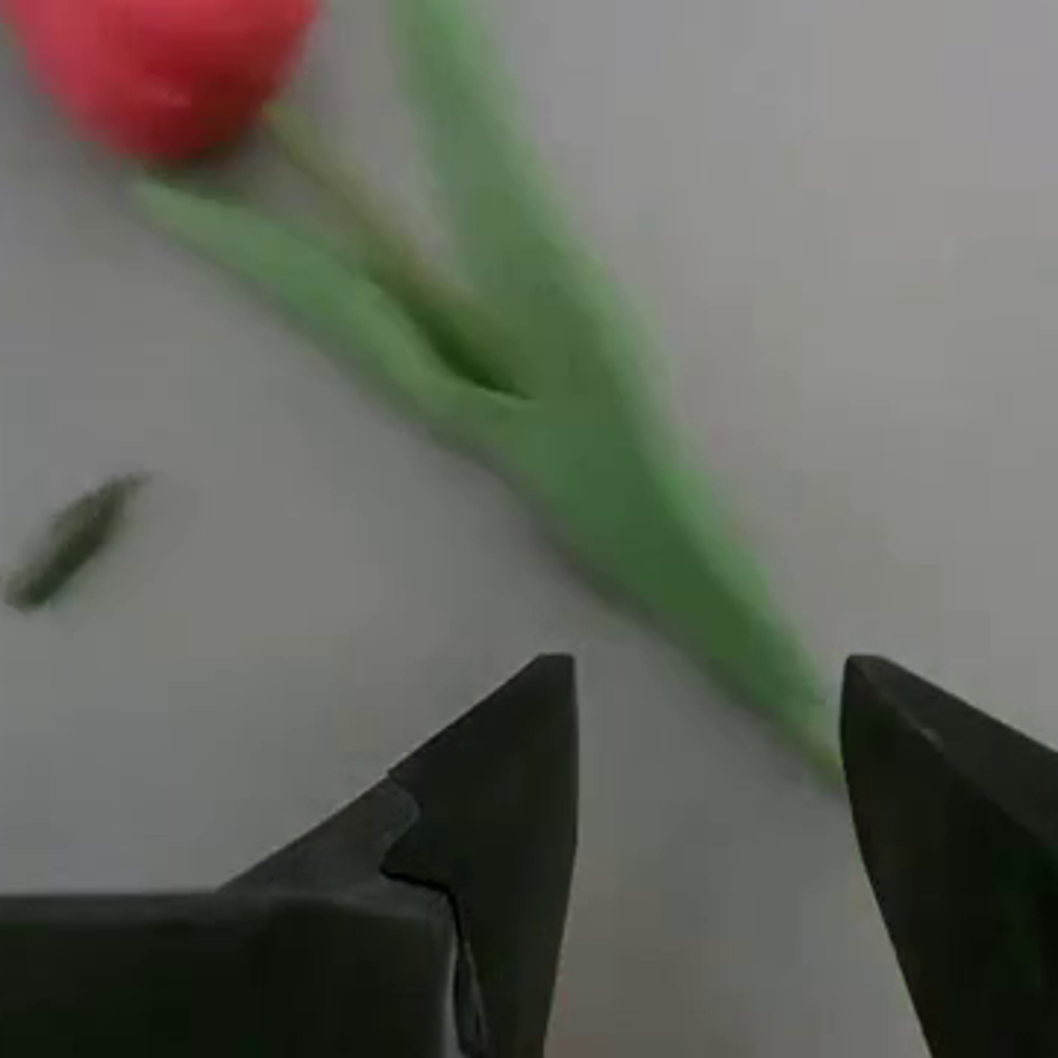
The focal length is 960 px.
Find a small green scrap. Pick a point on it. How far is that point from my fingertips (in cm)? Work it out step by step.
Where the fingertips would meet: at (712, 704), depth ≈ 11.0 cm
Small green scrap: at (72, 542), depth ≈ 11.0 cm
Ahead = object depth - fingertip depth = 11.0 - 11.0 = 0.0 cm
Right of the fingertips ≈ -7.5 cm
Down from the fingertips ≈ -1.9 cm
Straight-line distance = sqrt(ahead^2 + right^2 + down^2) = sqrt(0.0^2 + (-7.5)^2 + (-1.9)^2) = 7.7 cm
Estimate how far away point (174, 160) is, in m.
0.117
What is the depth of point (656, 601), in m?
0.130
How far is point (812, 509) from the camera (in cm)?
14.1
